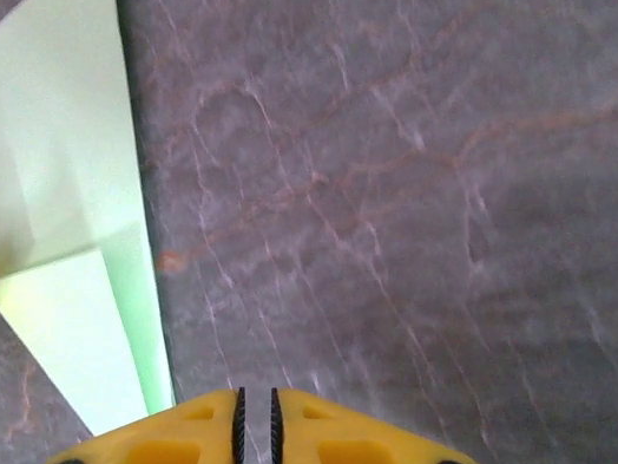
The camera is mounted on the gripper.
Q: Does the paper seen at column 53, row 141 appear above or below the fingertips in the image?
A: above
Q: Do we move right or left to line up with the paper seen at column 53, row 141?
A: left
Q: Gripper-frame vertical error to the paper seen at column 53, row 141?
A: up by 3.3 cm
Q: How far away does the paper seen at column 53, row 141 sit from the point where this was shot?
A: ~16.0 cm
